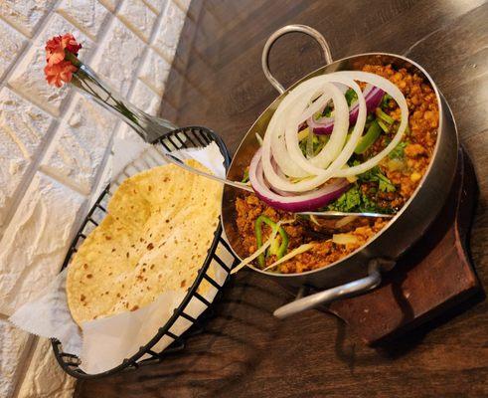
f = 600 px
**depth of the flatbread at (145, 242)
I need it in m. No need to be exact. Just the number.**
0.54

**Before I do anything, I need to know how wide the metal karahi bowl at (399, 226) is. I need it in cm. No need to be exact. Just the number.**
14

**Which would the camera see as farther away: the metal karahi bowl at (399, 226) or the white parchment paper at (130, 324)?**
white parchment paper

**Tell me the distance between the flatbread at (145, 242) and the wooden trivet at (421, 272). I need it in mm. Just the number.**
272

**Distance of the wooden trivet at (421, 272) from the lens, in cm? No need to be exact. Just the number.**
34

